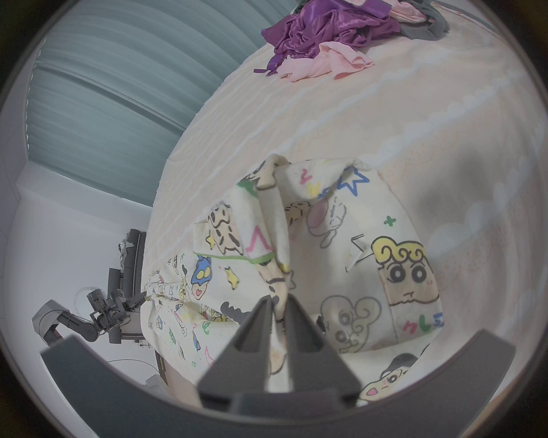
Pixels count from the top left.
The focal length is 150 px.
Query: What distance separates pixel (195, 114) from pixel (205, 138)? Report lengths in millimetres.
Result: approx 1153 millimetres
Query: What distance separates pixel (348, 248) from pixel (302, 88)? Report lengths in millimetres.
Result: approx 229 millimetres
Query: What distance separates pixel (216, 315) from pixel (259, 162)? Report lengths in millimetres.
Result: approx 191 millimetres
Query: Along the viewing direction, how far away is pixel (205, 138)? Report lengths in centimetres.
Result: The camera is 40.9 centimetres from pixel (205, 138).
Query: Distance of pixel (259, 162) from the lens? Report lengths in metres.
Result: Roughly 0.183 metres.
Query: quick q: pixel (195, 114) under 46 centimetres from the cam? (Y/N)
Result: N
